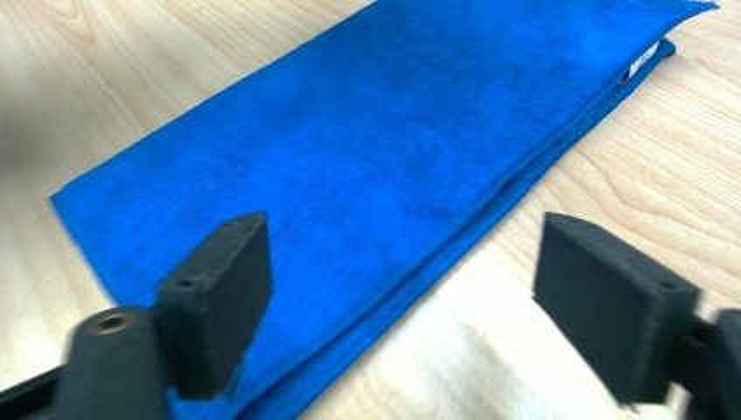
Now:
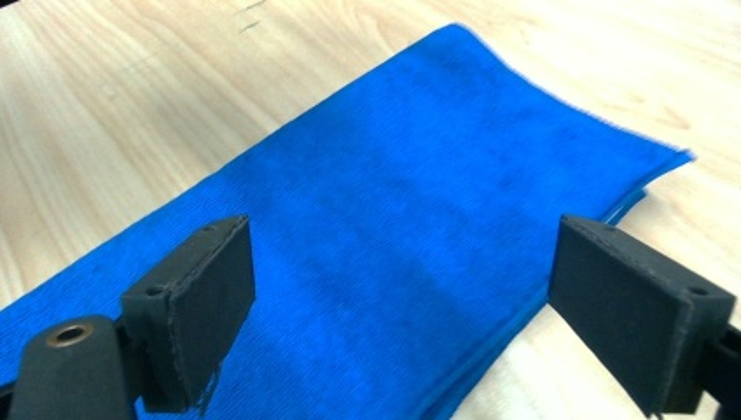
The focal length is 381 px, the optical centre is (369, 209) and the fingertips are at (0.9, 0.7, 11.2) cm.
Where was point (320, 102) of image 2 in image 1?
[376, 1]
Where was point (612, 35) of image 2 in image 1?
out of view
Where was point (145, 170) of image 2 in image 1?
[237, 57]
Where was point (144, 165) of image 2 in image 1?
[235, 53]
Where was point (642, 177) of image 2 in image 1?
[662, 28]
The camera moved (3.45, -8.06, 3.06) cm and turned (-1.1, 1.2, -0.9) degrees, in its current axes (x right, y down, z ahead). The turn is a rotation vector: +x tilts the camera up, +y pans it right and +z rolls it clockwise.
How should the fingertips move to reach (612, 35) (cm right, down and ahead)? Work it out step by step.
Match in image 1: out of view, so can't triangulate
Depth: about 23.7 cm
Right of the camera: about 15.3 cm
Down from the camera: about -10.9 cm
From the fingertips = (right, down, depth) - fingertips = (15.3, -10.9, 23.7) - (0.9, 0.7, 11.2) = (14.4, -11.6, 12.5) cm
Is that point where the fingertips would close? no
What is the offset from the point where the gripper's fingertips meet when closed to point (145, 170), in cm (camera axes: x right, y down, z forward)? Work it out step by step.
Match in image 1: (237, 57)
Lens distortion: small
Corrected for the turn = (237, 57) rotated by (1.1, -1.2, 0.9) degrees = (229, 45)
Parallax in y = 45 - 170 = -125 px
Pixels from centre = 45 - 209 = -164 px
Depth = (focal length * move down - pixels from centre * move ahead) / parallax = (381 * (-8.06) - (-164) * 3.06) / (-125) = (-3070.86 - (-501.84)) / (-125) = -2569.02 / (-125) = 20.6 cm
Right of the camera = (x - centre x) * depth / focal length = (145 - 369) * 20.6 / 381 = -12.1 cm
Down from the camera = (y - centre y) * depth / focal length = (170 - 209) * 20.6 / 381 = -2.1 cm
From the fingertips = (right, down, depth) - fingertips = (-12.1, -2.1, 20.6) - (0.9, 0.7, 11.2) = (-13.0, -2.8, 9.4) cm
Is that point where the fingertips would close? no
